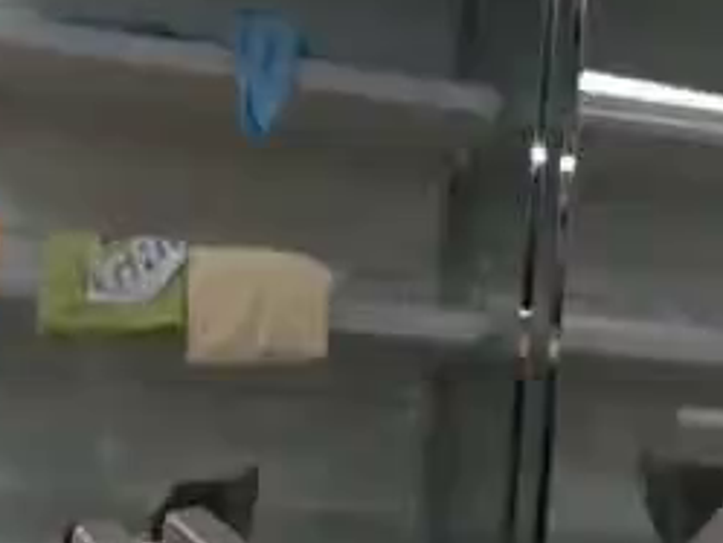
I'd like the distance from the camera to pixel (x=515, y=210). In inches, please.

52.0 inches

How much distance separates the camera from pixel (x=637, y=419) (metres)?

1.381 metres

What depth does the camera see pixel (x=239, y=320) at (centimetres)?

129.9 centimetres

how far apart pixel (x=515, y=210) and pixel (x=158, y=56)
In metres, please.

0.537 metres

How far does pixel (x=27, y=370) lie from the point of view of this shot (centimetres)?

162.0 centimetres

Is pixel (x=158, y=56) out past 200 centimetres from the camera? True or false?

false

